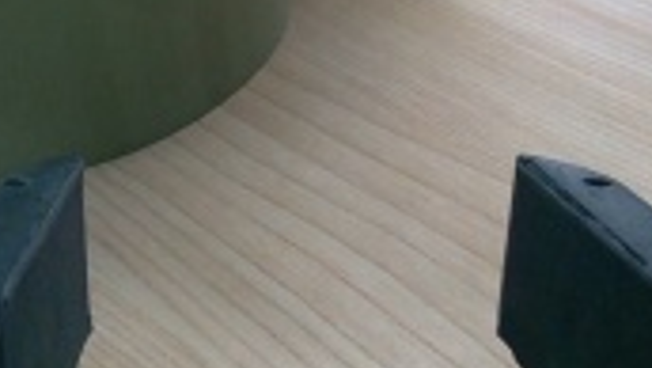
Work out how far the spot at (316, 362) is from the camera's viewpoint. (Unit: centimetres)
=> That's 16.9 centimetres.
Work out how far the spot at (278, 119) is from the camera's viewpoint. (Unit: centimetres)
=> The camera is 22.7 centimetres from the spot at (278, 119).
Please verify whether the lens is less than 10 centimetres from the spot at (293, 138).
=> No
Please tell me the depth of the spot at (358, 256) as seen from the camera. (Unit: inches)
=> Estimated at 7.5 inches.
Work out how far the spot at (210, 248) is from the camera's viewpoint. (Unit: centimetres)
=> It's about 19.3 centimetres away.
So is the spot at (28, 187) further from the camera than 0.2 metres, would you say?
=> No
